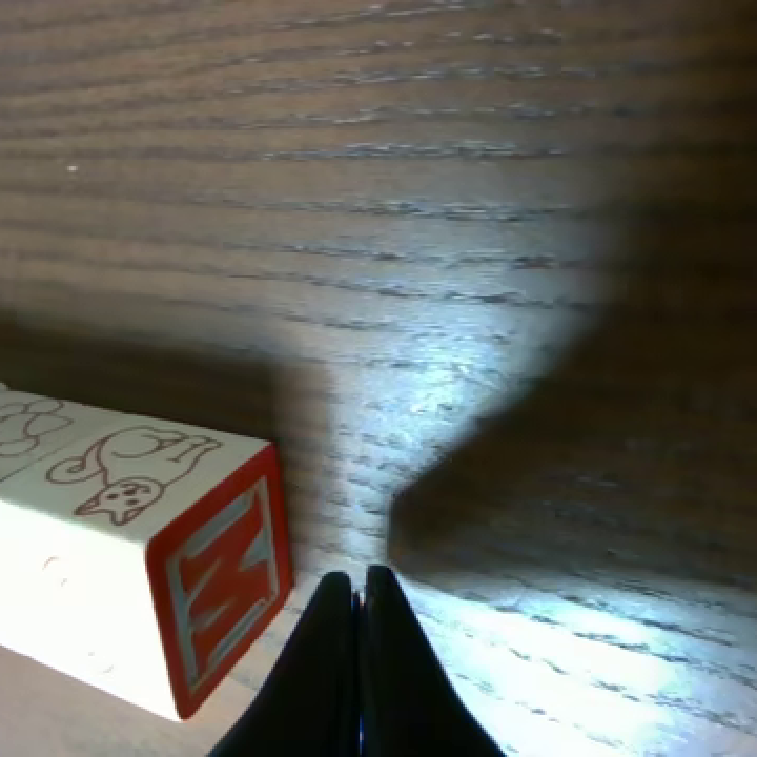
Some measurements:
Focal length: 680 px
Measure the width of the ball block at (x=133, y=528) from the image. Roughly 4.5 centimeters.
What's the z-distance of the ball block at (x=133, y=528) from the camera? Roughly 8.6 centimeters.
